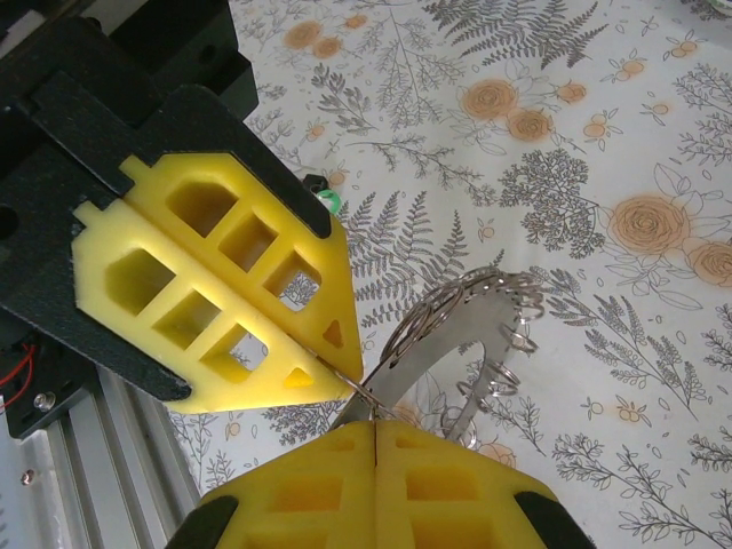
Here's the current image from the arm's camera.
Input: At what distance from the camera does the surface at x=175, y=278 appear? Use centimeters. Number only.
Output: 8
Input: Given the surface at x=426, y=170 and the surface at x=439, y=285, return the one closer to the camera.
Output: surface at x=439, y=285
Input: Give me the depth of the surface at x=386, y=55. Use centimeters. Number only.
Output: 39
Input: Need to know the nearer one: the surface at x=528, y=468 or the surface at x=72, y=532.
Output: surface at x=528, y=468
Input: From the camera, how far is the surface at x=416, y=397? Use centimeters. Number only.
Output: 26
Input: I need the actual distance from the surface at x=72, y=532 to the surface at x=386, y=55, not the on-screen one. Use centimeters. Number only.
Output: 42
